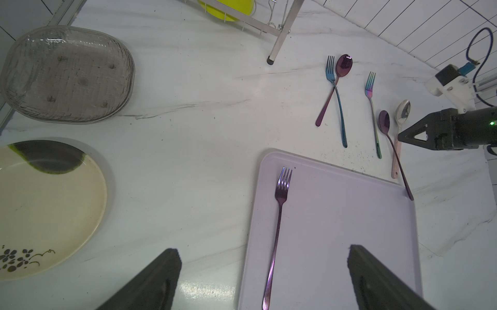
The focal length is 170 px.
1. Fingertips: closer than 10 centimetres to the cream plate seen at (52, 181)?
no
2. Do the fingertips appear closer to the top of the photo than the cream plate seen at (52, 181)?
no
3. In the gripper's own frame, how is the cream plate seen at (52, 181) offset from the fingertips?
25.9 centimetres left, 4.2 centimetres down, 12.3 centimetres forward
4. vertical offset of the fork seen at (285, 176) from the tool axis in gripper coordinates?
9.4 centimetres down
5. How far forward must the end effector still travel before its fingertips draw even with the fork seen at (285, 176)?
roughly 21.4 centimetres
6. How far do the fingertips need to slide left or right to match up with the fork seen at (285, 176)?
6.1 centimetres right
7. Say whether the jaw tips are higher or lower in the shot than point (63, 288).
higher
